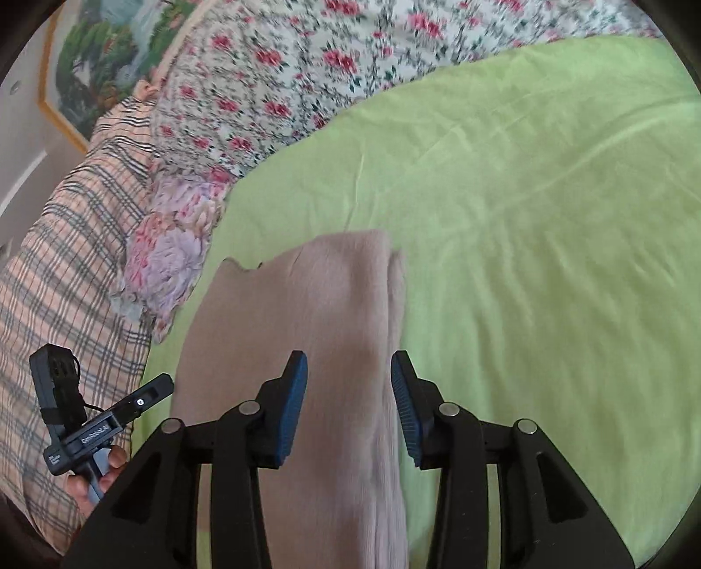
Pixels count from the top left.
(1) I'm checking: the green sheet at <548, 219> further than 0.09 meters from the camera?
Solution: Yes.
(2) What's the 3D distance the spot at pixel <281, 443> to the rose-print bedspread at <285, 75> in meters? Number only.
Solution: 0.482
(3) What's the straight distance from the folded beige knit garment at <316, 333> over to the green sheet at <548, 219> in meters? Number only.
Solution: 0.195
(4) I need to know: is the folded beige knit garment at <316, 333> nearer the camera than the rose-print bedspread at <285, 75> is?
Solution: Yes.
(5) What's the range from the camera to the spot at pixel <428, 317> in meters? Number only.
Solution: 0.189
